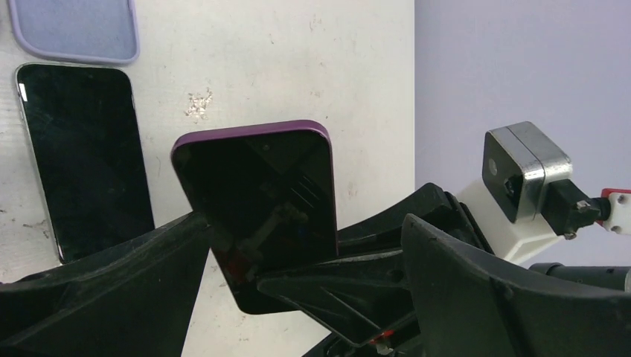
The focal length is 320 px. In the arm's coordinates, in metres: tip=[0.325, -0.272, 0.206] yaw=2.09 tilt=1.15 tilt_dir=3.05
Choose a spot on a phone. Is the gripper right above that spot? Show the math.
Phone: at (75, 98)
Spot straight below the gripper: (274, 215)
Gap right in the picture ≈ -0.040 m
Gap up in the picture ≈ 0.073 m
Picture right, in the arm's axes = (cos(yaw), sin(yaw)) = (cos(2.09), sin(2.09)) = (-0.496, 0.868)
Picture up, in the arm's axes = (-sin(yaw), cos(yaw)) = (-0.868, -0.496)
Move = gap right × picture right + gap up × picture up = -0.040 × (-0.496, 0.868) + 0.073 × (-0.868, -0.496) = (-0.044, -0.071) m
Target = tip + move = (0.325, -0.272) + (-0.044, -0.071) = (0.281, -0.343) m
Distance to move = √((-0.044)² + (-0.071)²) = 0.084 m
Lined up (within 0.02 m)? 0.084 ≥ 0.02, so no
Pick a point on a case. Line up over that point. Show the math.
Case: at (82, 31)
Spot straight below the gripper: (274, 215)
Gap right in the picture ≈ -0.034 m
Gap up in the picture ≈ 0.124 m
Picture right, in the arm's axes = (cos(yaw), sin(yaw)) = (cos(2.09), sin(2.09)) = (-0.496, 0.868)
Picture up, in the arm's axes = (-sin(yaw), cos(yaw)) = (-0.868, -0.496)
Move = gap right × picture right + gap up × picture up = -0.034 × (-0.496, 0.868) + 0.124 × (-0.868, -0.496) = (-0.091, -0.091) m
Target = tip + move = (0.325, -0.272) + (-0.091, -0.091) = (0.234, -0.363) m
Distance to move = √((-0.091)² + (-0.091)²) = 0.129 m
Lined up before moving (within 0.02 m)? 0.129 ≥ 0.02, so no
